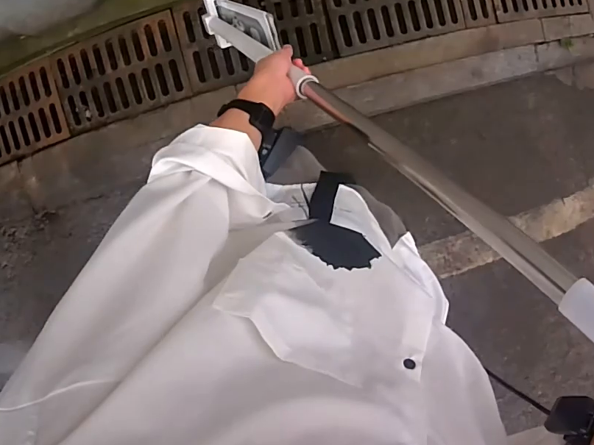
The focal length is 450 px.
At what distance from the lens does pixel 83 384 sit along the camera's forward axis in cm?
19.0

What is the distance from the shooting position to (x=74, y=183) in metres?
1.46

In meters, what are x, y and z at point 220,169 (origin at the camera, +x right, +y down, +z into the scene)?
(-0.069, -0.047, 0.400)

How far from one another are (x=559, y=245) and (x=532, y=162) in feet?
1.35

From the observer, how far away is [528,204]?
1.71m

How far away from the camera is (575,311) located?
10.04 inches

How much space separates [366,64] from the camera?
150.4cm

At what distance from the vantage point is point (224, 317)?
286 millimetres

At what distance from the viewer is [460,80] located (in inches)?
60.54

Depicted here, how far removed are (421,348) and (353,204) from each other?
0.945ft

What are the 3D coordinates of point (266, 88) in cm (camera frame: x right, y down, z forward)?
(-4.0, -17.0, 55.6)

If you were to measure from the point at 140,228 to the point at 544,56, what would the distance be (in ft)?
5.88

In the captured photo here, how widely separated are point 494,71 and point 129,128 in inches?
54.98

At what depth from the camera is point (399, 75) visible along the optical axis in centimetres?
154.0

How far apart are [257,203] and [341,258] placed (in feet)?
0.33

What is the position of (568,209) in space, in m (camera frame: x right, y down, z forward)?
(1.183, -0.037, 1.711)

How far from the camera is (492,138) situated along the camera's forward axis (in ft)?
5.36
